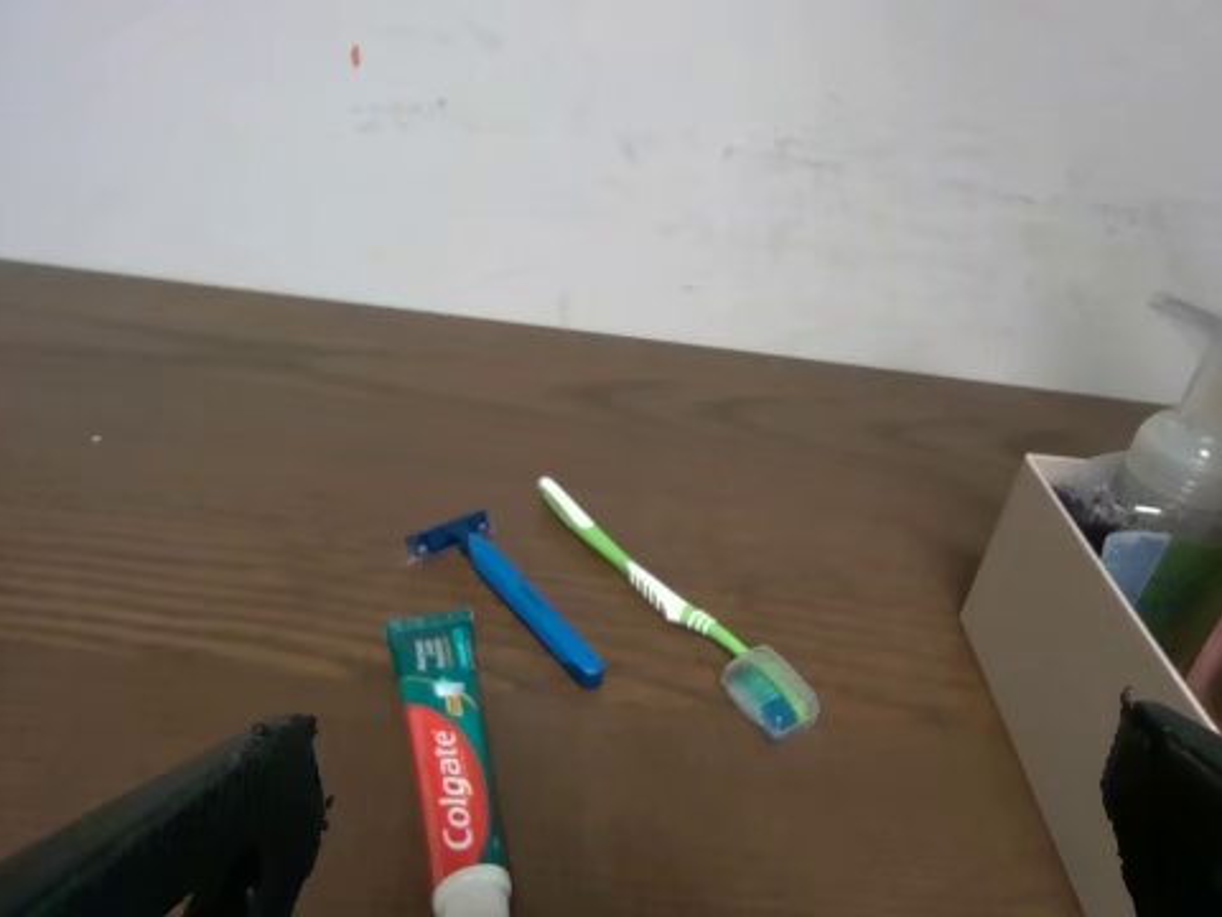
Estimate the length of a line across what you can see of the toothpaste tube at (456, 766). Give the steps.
Physical size ≈ 2.3 cm
Edges: (417, 772), (490, 761)
Size in pixels = √((490 − 417)² + (772 − 761)²) = 74 px
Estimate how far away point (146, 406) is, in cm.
44.5
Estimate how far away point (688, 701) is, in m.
0.325
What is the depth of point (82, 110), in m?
0.532
